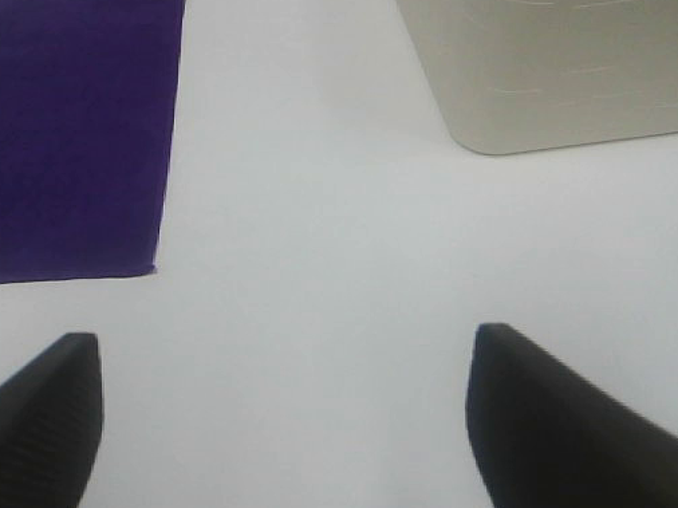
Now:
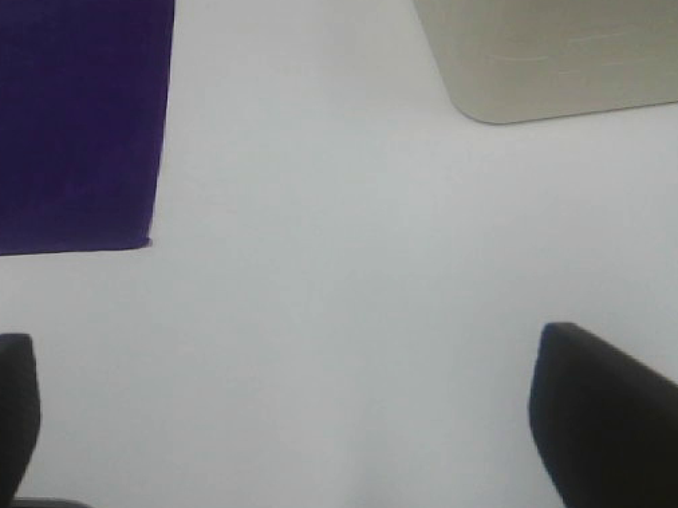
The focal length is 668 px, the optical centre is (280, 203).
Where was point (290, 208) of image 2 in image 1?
[292, 236]
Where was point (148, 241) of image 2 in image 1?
[153, 268]
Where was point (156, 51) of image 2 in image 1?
[162, 86]
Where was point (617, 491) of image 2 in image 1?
on the gripper
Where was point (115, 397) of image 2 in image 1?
[121, 422]
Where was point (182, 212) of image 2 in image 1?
[187, 240]
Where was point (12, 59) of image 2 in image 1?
[23, 94]
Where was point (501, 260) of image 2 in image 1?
[501, 286]
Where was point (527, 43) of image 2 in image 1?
[521, 76]
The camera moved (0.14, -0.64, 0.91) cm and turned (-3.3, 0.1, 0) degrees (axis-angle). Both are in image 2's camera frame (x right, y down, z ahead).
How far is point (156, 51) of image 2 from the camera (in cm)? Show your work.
Match in image 1: (162, 86)
Lens distortion: small
Corrected for the turn = (162, 86) rotated by (3.3, -0.1, 0) degrees = (159, 46)
Disparity in y = 46 - 51 = -5 px, too small to triangulate
Estimated depth ~ 47.5 cm
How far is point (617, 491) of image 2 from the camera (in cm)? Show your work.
Match in image 1: it moves with the camera, so can't triangulate
Estimated depth ~ 9.5 cm
